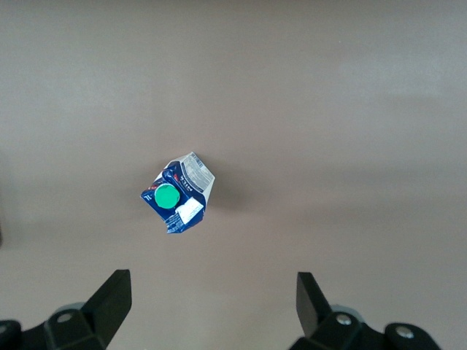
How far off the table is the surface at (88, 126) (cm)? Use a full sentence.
Relative to the table, the height of the surface at (88, 126) is 0.0 cm.

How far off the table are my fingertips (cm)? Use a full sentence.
The tool tip's height over the table is 41.1 cm.

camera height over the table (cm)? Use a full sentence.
The camera is 56.0 cm above the table.

